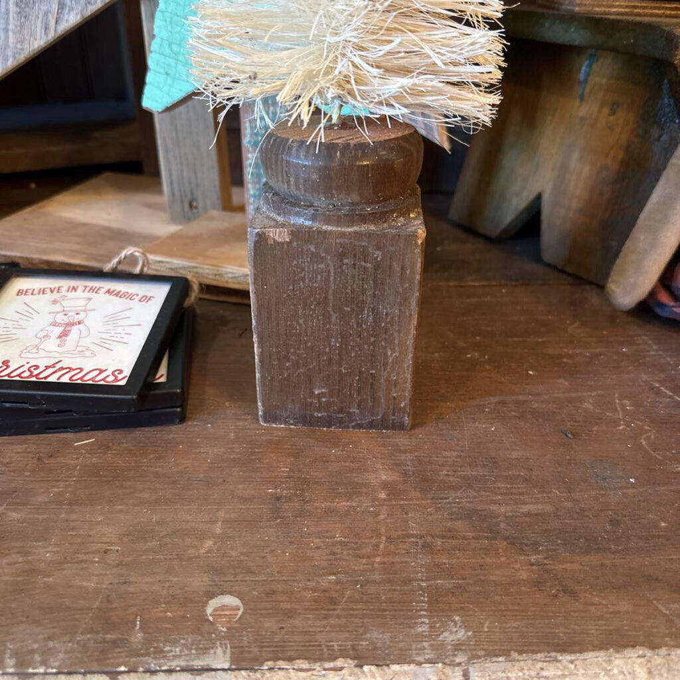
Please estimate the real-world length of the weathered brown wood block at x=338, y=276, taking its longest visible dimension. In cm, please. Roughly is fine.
~16 cm
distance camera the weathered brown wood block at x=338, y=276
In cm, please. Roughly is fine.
~52 cm
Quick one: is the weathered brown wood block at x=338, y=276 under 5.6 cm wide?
No
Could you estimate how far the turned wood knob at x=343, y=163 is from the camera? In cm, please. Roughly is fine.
~49 cm
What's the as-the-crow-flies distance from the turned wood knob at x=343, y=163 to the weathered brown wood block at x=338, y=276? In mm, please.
~65 mm
